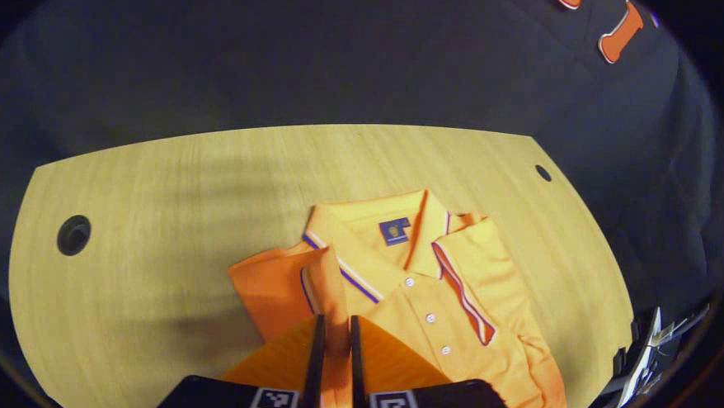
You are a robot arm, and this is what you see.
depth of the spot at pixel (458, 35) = 10 inches
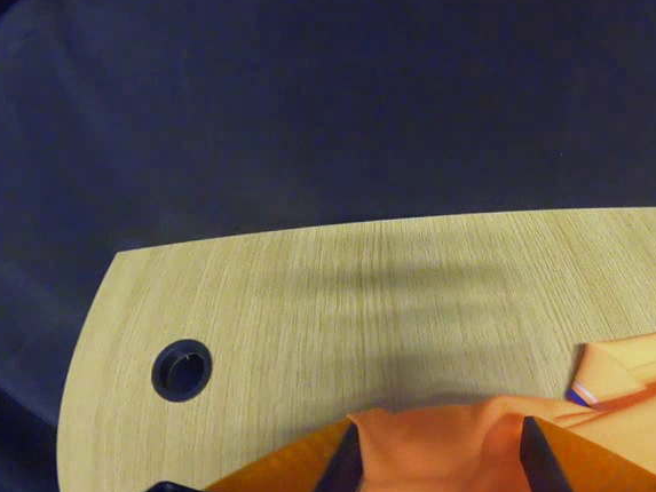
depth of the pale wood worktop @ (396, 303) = 10 inches
